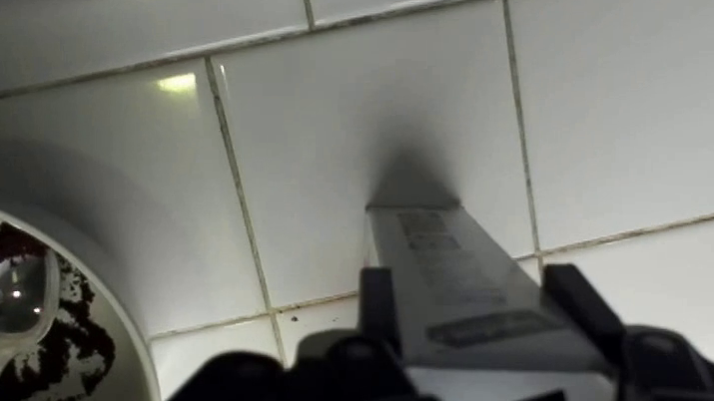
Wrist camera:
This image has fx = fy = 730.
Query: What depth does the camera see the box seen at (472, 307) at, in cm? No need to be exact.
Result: 16 centimeters
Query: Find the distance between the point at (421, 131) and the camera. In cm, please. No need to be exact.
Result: 28 centimeters
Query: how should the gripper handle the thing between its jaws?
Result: keep a steady, gentle grip on its sides so it doesn't slip or get crushed.
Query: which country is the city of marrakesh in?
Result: marrakesh is in morocco.
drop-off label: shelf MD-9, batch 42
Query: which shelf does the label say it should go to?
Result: it should go to shelf MD-9.
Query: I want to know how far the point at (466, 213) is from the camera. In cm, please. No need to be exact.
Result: 27 centimeters
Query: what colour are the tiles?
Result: the tiles are white.
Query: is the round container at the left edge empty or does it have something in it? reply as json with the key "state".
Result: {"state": "has something in it"}
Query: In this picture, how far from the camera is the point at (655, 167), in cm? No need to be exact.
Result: 29 centimeters
